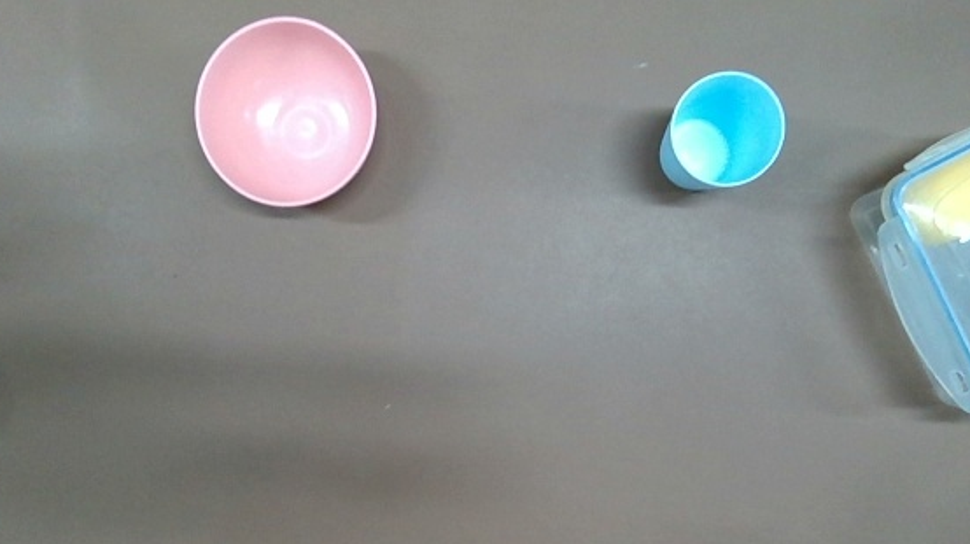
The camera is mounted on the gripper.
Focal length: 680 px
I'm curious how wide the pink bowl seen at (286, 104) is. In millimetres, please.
132 mm
